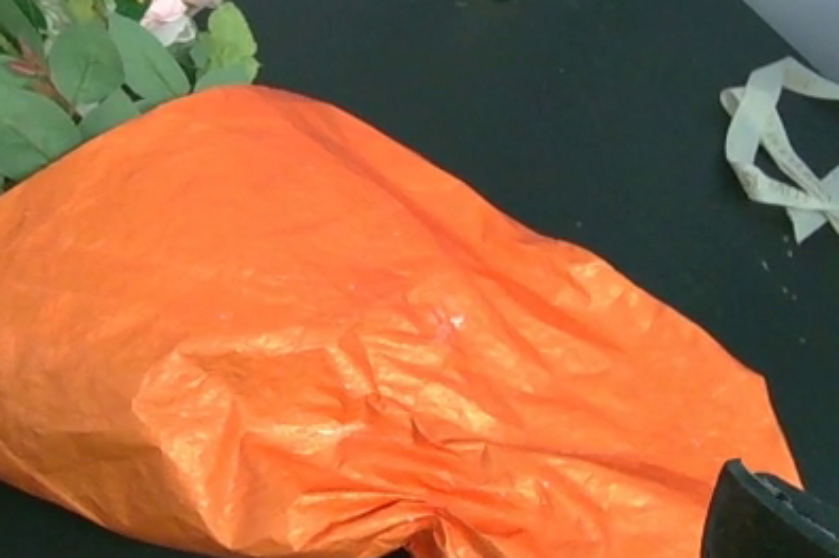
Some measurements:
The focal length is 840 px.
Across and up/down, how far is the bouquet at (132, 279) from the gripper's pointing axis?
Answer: 2.9 inches to the left; 3.1 inches down
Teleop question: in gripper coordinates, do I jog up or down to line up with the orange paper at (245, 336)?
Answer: Down
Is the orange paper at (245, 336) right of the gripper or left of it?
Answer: Left
